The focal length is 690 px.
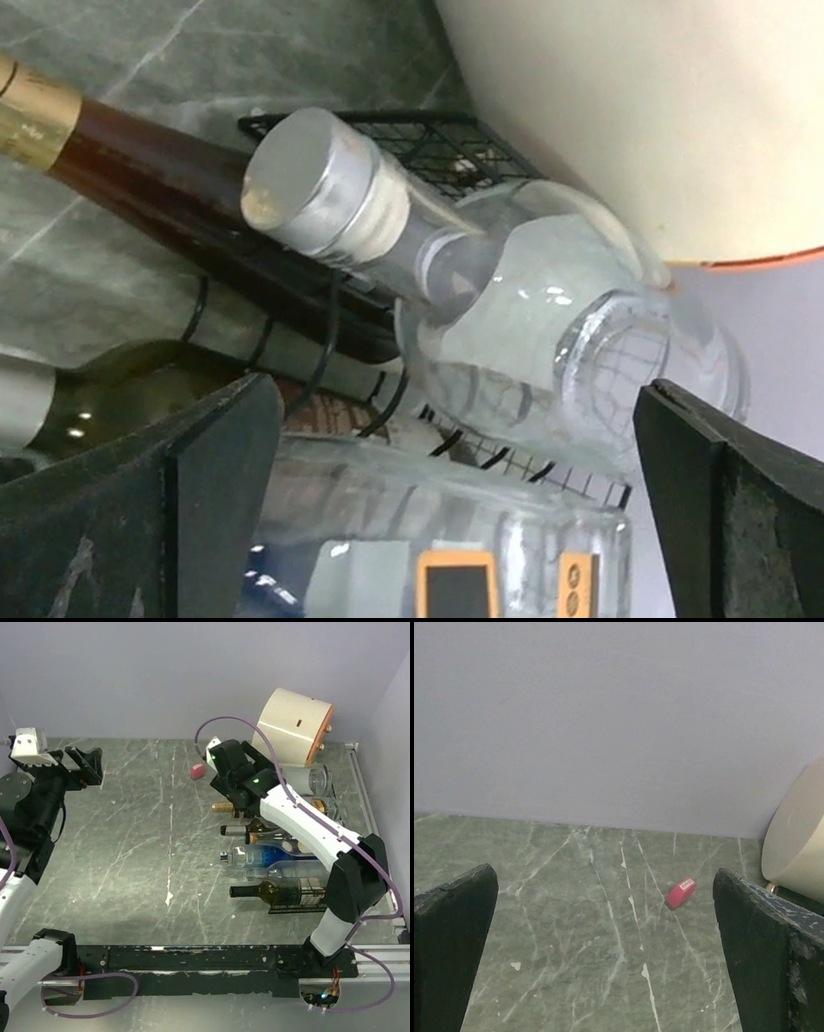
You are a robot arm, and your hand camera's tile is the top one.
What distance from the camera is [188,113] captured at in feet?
1.019

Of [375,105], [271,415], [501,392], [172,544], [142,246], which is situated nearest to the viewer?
[172,544]

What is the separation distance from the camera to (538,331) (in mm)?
210

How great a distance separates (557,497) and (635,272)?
0.099 metres

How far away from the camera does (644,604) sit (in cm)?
50.4

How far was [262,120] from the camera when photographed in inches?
12.23

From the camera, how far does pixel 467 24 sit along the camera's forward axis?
0.991 ft

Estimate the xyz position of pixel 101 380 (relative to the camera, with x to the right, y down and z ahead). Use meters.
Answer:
(-0.107, 0.024, 0.250)

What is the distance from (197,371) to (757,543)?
0.725ft

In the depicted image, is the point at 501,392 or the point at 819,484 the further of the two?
the point at 501,392

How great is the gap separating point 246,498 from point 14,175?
0.204 m

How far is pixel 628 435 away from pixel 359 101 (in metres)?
0.229

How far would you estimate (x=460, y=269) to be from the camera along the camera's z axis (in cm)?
19.9

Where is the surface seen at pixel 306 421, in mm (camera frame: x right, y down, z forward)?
(-42, 46, 288)

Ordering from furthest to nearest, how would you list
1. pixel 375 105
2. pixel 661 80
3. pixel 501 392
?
pixel 375 105 > pixel 661 80 > pixel 501 392

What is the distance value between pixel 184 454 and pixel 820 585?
0.085 meters

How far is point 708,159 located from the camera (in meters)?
0.251

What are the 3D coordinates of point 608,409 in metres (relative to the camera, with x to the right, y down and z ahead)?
(0.066, 0.033, 0.223)

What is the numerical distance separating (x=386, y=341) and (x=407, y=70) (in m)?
0.160

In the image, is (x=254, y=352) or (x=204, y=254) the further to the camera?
(x=254, y=352)

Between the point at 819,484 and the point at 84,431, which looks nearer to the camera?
the point at 819,484

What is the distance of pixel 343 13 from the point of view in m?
0.348

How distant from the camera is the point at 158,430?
11.3 cm
